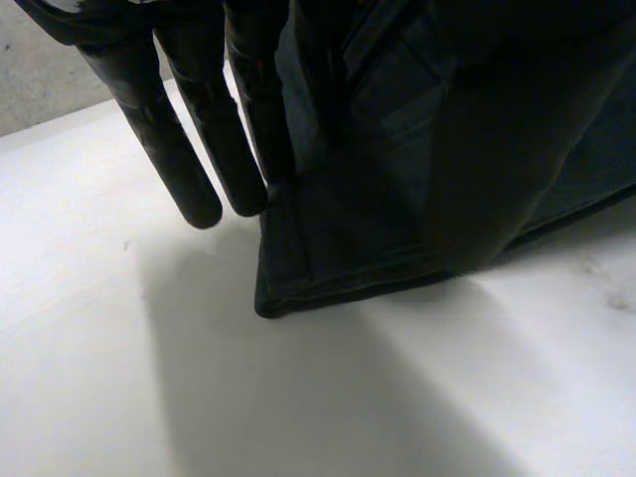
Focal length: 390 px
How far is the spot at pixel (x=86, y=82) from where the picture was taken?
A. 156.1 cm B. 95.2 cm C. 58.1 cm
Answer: C.
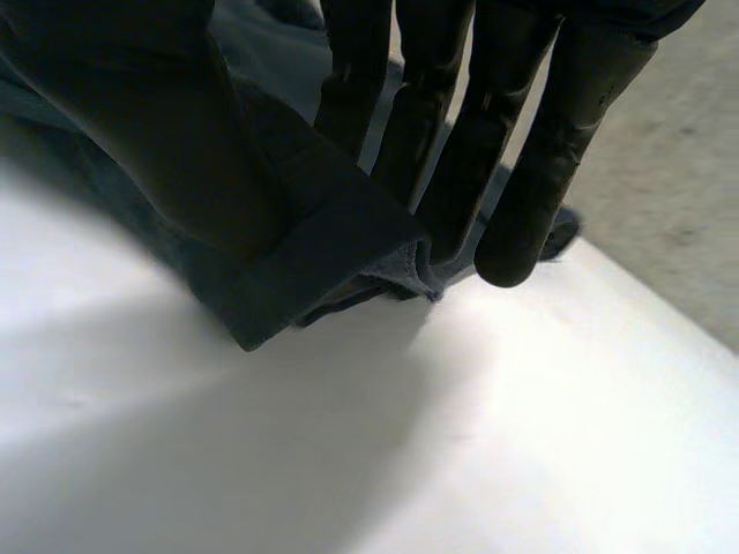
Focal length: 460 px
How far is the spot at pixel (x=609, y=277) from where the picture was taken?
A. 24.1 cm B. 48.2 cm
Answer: B.
